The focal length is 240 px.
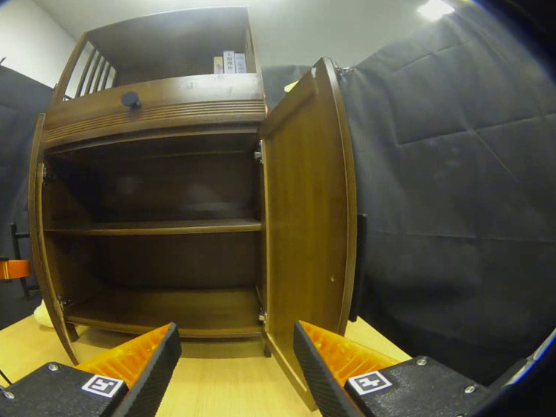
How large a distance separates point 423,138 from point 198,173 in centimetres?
76.2

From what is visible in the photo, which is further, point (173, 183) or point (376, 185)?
point (376, 185)

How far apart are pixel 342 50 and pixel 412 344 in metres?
1.80

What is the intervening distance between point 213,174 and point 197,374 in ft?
2.02

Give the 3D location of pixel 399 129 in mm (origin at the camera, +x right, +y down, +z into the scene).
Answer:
(472, -337, 777)

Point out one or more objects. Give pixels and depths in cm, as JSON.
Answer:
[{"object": "brown wooden shoe cabinet", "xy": [152, 105], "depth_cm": 41.3}]

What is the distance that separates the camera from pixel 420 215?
0.69 meters

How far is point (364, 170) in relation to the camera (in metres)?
0.97

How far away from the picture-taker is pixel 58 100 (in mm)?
296

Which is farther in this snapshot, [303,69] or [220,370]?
[303,69]

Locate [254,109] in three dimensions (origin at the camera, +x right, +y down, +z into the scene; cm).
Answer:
(-4.2, -23.1, 45.3)

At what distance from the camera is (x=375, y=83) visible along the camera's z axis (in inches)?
34.52

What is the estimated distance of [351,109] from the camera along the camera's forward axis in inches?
41.82

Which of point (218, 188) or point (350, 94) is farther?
point (350, 94)

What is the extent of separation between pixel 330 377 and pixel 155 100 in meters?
0.56

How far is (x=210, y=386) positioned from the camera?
0.32m

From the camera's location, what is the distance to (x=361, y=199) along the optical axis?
0.97 m

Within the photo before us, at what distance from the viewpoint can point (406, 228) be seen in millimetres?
737
